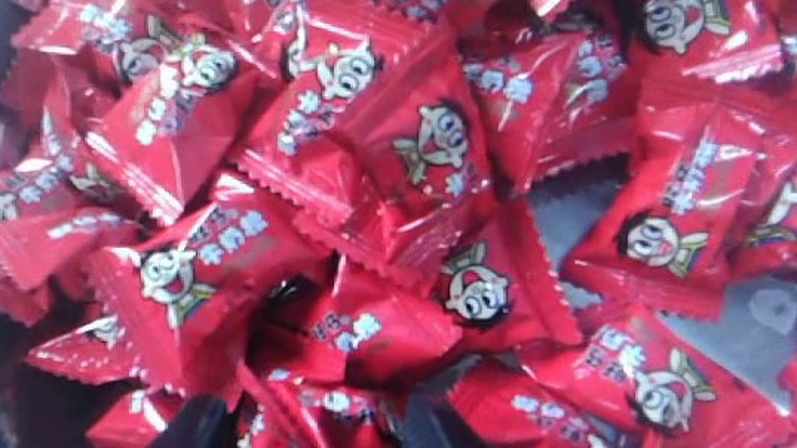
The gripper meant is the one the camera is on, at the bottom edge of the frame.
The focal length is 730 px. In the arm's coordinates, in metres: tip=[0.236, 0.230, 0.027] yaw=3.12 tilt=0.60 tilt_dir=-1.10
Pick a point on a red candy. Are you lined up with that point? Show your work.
Red candy: pixel (702, 423)
Spot straight below the gripper: (332, 441)
Offset right in the picture ≈ 0.062 m
Offset up in the picture ≈ 0.005 m
Picture right, in the arm's axes = (cos(yaw), sin(yaw)) = (cos(3.12), sin(3.12)) = (-1.000, 0.022)
Picture up, in the arm's axes = (-sin(yaw), cos(yaw)) = (-0.022, -1.000)
Move = offset right × picture right + offset up × picture up = 0.062 × (-1.000, 0.022) + 0.005 × (-0.022, -1.000) = (-0.062, -0.004) m
New position = tip + move = (0.236, 0.230) + (-0.062, -0.004) = (0.174, 0.226) m
Length of the move = √((-0.062)² + (-0.004)²) = 0.062 m
Lined up (within 0.02 m)? 0.062 ≥ 0.02, so no
